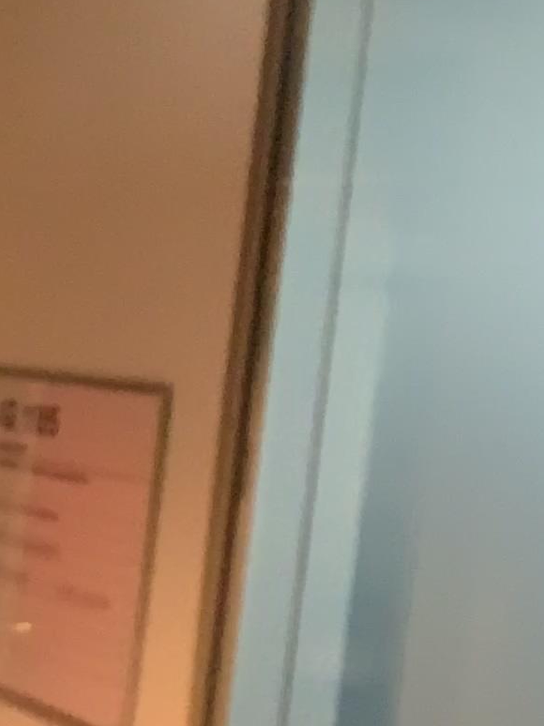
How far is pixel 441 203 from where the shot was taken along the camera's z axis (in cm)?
86

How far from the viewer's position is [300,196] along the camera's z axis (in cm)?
82

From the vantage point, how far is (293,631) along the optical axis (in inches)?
33.1

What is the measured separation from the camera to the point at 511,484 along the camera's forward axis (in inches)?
31.4

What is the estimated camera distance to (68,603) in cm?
92

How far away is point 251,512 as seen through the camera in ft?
2.69

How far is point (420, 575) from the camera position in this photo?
0.85 meters

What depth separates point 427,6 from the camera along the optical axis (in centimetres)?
88

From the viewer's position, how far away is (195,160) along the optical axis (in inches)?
34.3
